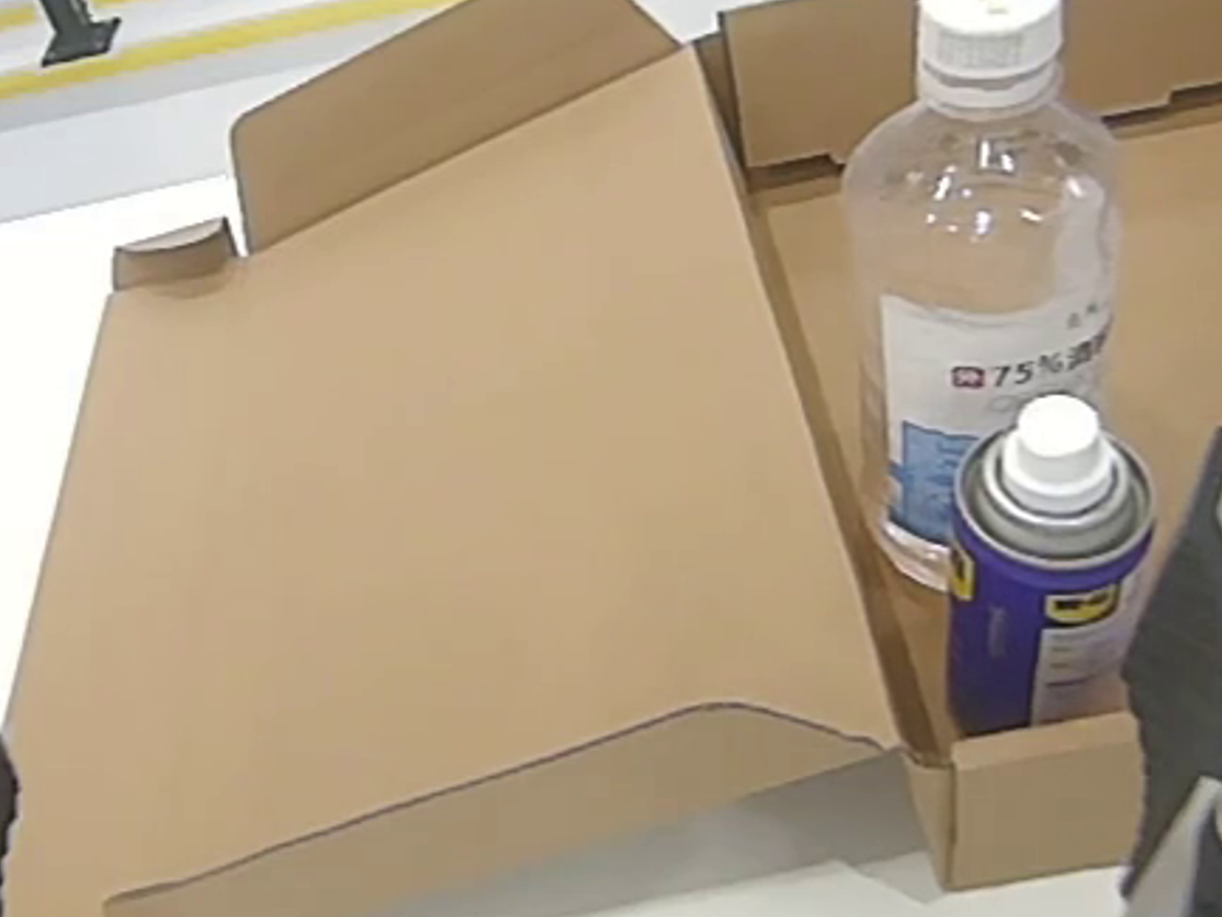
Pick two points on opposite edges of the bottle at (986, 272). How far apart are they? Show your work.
True size: about 5.9 cm
Edges: (860, 282), (1116, 262)
Size in the image = sqrt((1116 - 860)^2 + (282 - 262)^2) = 257 px
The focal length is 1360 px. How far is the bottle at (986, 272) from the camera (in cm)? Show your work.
Distance = focal length * true size / size in the image = 1360 * 5.9 / 257 = 31.2 cm
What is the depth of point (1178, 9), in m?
0.509
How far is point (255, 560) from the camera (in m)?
0.437
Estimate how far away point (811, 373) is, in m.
0.466
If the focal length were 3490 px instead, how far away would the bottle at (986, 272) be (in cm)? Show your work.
Distance = focal length * true size / size in the image = 3490 * 5.9 / 257 = 80.1 cm
